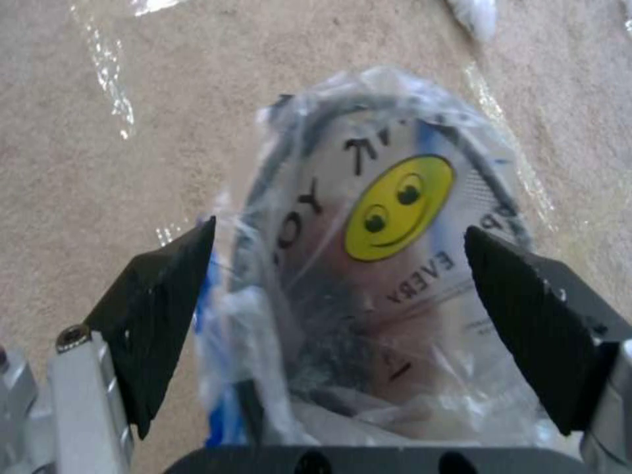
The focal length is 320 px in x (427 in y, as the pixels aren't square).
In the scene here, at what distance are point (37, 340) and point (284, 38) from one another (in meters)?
0.463

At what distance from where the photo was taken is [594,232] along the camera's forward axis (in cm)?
61.9

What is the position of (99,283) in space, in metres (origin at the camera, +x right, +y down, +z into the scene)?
(-0.263, 0.045, 0.388)

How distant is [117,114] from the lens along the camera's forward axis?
0.440m

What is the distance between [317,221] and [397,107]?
0.091 m

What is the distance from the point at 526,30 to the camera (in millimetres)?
708

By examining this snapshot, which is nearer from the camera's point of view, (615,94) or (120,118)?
(120,118)

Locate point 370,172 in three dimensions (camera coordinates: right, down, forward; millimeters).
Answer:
(44, -37, 257)

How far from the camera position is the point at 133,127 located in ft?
1.453

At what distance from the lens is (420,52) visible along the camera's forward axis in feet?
2.002

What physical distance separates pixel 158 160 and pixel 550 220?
67.6 cm

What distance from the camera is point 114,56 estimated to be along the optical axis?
1.501 feet

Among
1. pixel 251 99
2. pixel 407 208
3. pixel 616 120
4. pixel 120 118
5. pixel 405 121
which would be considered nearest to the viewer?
pixel 405 121

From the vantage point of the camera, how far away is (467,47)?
0.646 metres

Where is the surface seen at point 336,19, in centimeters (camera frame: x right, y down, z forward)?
(3.8, -29.1, 57.7)

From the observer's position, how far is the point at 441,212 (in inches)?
10.40

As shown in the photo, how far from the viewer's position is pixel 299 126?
213 mm

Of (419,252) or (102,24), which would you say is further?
(102,24)

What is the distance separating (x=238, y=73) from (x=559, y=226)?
613 millimetres

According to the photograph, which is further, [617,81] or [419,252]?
[617,81]

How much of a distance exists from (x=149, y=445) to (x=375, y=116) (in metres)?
0.364

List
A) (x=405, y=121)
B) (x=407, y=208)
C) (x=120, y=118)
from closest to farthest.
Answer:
(x=405, y=121) → (x=407, y=208) → (x=120, y=118)

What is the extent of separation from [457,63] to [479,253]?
1.993 feet
